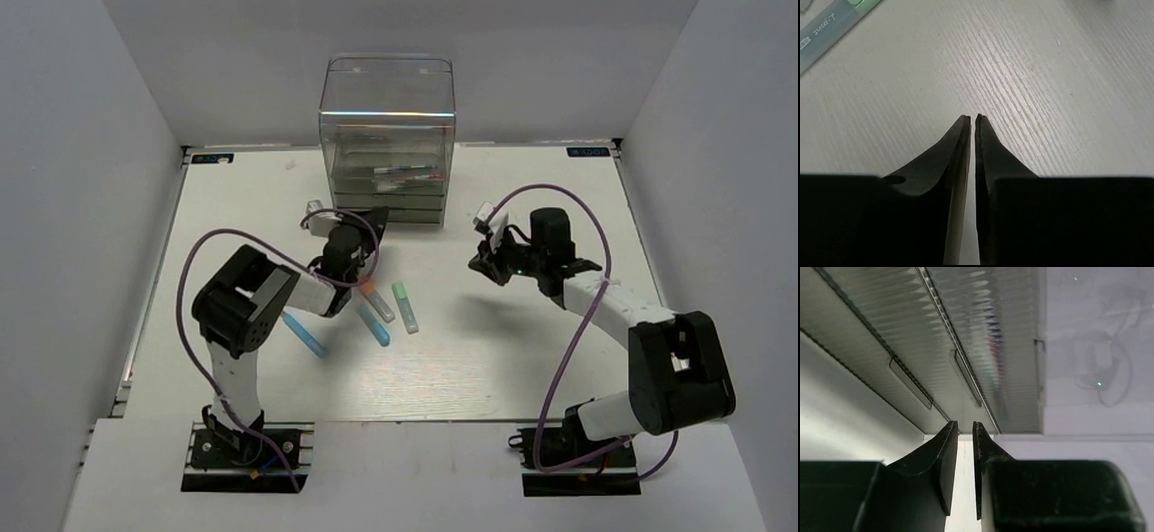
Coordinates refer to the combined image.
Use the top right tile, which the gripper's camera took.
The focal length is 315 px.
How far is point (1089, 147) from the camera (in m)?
0.243
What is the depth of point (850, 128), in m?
0.236
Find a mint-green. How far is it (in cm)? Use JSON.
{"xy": [835, 21], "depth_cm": 23.8}
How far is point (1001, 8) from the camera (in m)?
0.260
